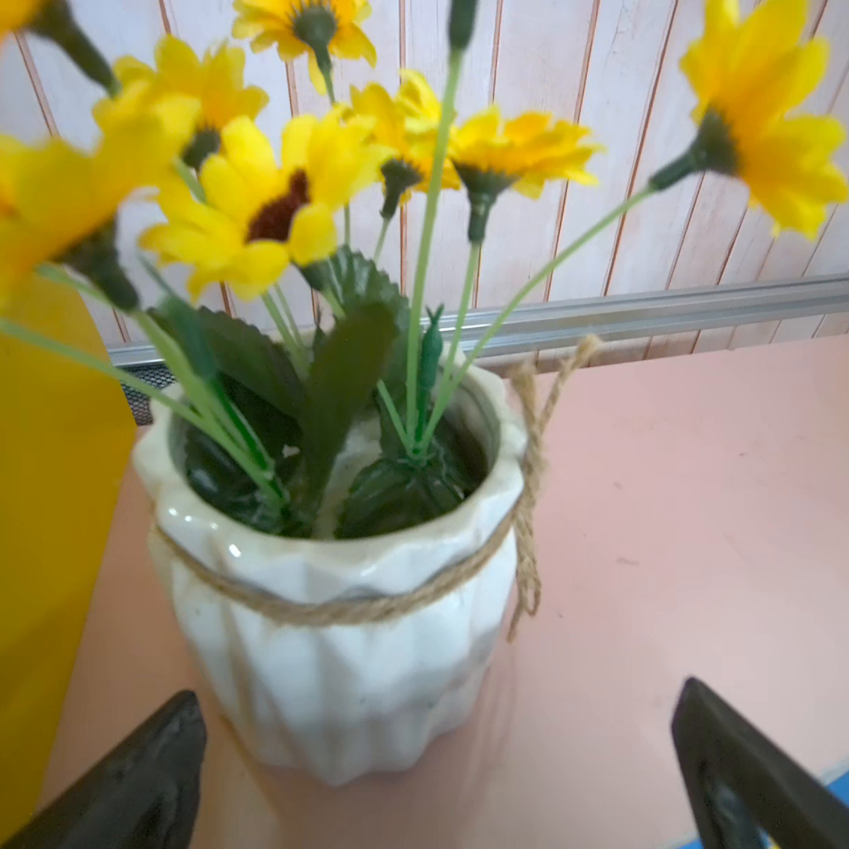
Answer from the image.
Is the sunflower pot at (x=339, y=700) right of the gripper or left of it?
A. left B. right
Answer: A
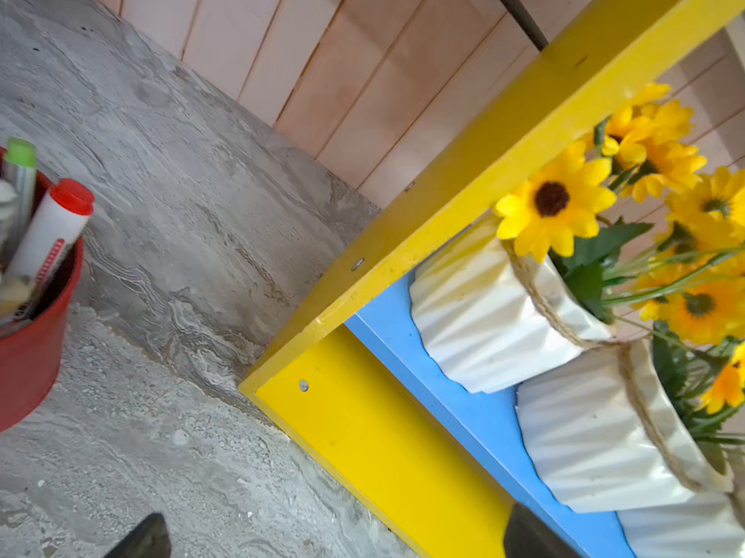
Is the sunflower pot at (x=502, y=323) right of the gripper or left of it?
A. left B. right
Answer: B
